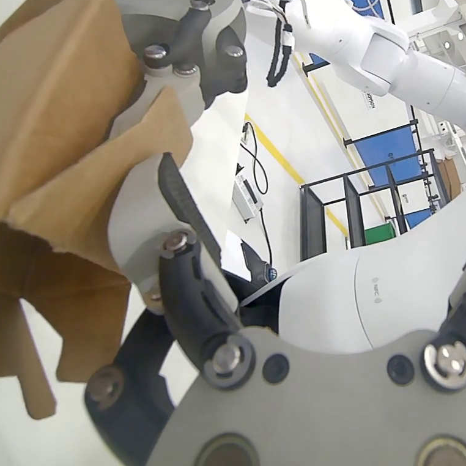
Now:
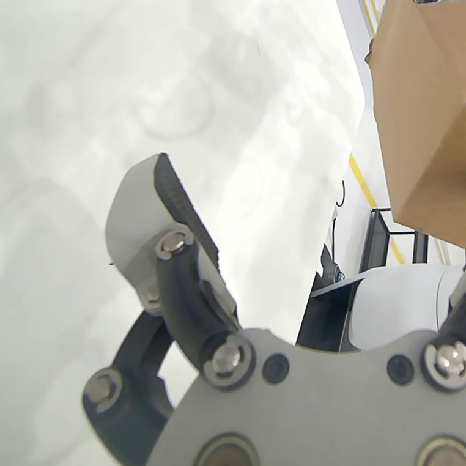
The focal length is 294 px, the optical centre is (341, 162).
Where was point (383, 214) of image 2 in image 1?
[313, 188]
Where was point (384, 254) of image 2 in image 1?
[323, 226]
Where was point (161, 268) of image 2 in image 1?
on the gripper
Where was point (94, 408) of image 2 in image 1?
on the gripper
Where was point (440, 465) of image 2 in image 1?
on the gripper
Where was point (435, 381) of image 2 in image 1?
on the gripper
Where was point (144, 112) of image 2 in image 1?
out of view
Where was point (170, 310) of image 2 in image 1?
on the gripper
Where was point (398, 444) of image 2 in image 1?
on the gripper
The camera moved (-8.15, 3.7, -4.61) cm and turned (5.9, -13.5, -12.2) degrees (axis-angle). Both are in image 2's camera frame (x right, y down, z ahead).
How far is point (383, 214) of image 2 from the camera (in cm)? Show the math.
In image 1: (313, 188)
Lens distortion: small
With the camera's turn undone = (313, 188) rotated by (-5.9, 13.5, 12.2) degrees = (374, 220)
Disparity in x = 374 - 383 = -9 px, too small to triangulate
Depth ≈ 252.4 cm
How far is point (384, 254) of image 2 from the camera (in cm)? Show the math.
In image 1: (323, 226)
Lens distortion: small
With the camera's turn undone = (323, 226) rotated by (-5.9, 13.5, 12.2) degrees = (376, 261)
Disparity in x = 376 - 384 = -8 px, too small to triangulate
Depth ≈ 234.5 cm
